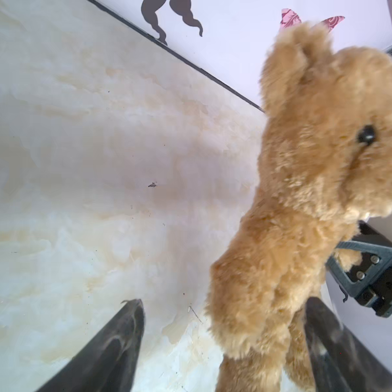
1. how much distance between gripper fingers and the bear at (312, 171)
Around 10.2 centimeters
